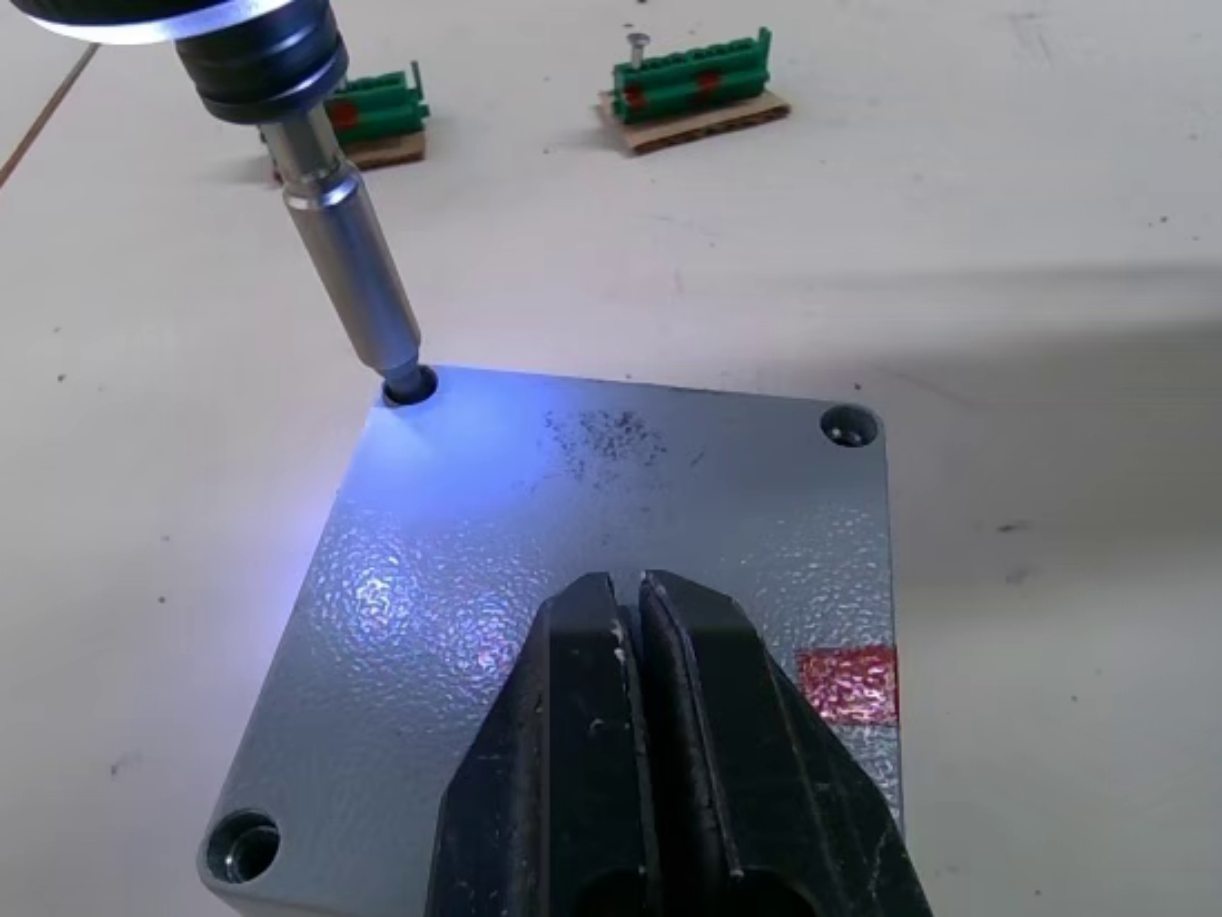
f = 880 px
camera to the green terminal block near (693, 79) distance pls
Use cm. Digits only.
25.2

Longest side of the green terminal block near (693, 79) — how long in cm? Digits only.
4.7

